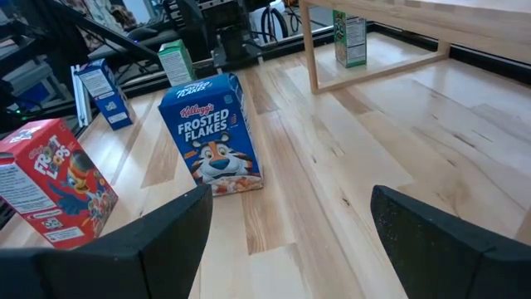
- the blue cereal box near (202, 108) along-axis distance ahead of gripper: 15.3 centimeters.
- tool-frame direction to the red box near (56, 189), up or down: Down.
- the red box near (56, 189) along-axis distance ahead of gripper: 13.3 centimeters.
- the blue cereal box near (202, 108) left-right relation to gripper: Left.
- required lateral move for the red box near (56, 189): Left.
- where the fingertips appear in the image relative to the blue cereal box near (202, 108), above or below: Below.
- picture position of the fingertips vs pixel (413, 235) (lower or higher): Higher.
